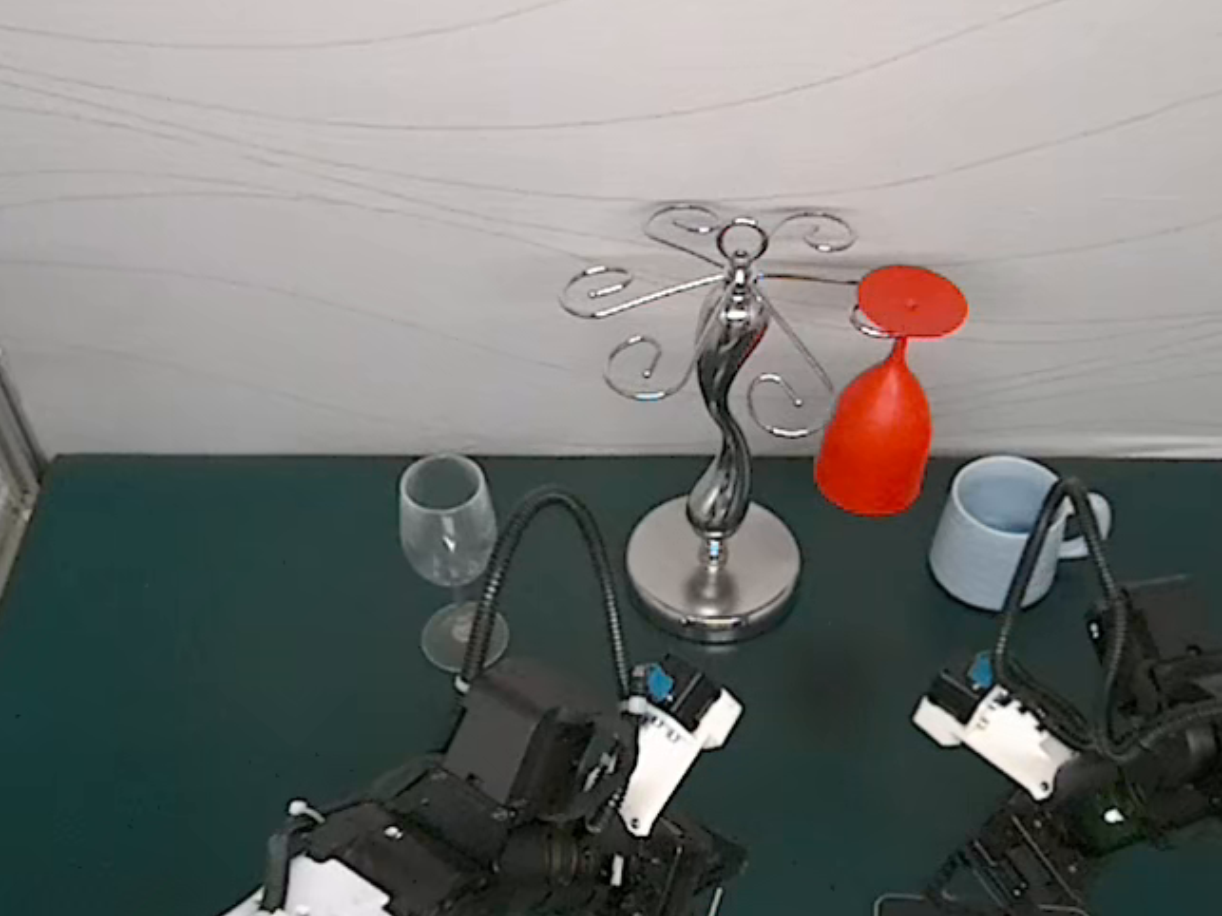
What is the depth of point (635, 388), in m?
0.900
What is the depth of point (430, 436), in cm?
126.6
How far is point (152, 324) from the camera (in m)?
1.157
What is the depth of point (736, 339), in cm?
95.5
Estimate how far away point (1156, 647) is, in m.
0.738
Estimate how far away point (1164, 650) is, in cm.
74.0
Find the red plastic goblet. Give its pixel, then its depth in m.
(873, 457), 0.998 m
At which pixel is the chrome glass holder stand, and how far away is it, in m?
(723, 563), 1.152 m
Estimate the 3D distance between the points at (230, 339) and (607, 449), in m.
0.350
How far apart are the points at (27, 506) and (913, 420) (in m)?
0.777
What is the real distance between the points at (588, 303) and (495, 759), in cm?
41.5
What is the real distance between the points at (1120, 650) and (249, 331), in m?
0.760
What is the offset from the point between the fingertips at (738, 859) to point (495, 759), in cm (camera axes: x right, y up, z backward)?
-12.6, 7.9, 16.9
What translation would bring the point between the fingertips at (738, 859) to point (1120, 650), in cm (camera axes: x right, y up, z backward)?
20.1, 12.6, 7.0
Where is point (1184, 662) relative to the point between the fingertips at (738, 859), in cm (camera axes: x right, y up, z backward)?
23.1, 12.1, 8.2
